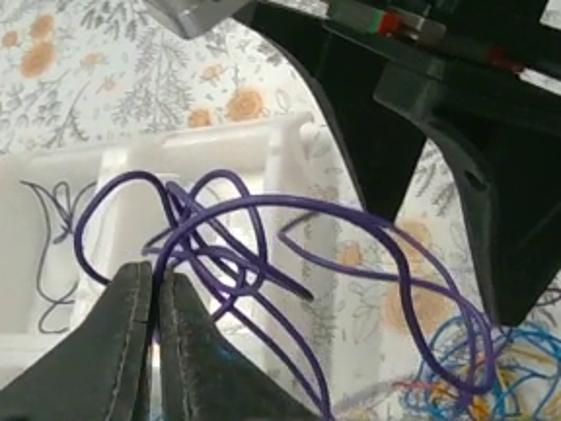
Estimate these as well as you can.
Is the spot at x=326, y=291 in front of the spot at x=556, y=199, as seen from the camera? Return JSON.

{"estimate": false}

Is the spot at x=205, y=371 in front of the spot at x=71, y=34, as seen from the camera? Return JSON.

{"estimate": true}

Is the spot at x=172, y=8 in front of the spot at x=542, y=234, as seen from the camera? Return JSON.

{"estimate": true}

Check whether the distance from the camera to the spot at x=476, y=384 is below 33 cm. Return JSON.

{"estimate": false}

